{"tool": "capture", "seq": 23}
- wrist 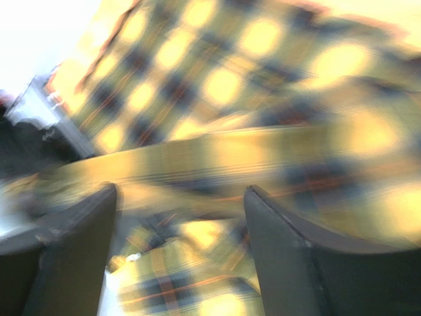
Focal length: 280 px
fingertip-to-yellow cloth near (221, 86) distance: 36 cm
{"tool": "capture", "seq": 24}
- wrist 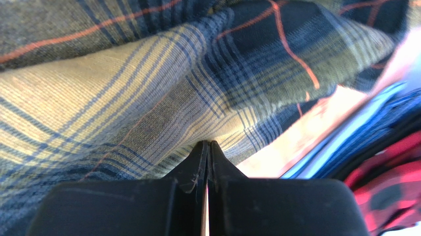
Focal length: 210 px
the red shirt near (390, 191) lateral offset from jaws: right 20 cm
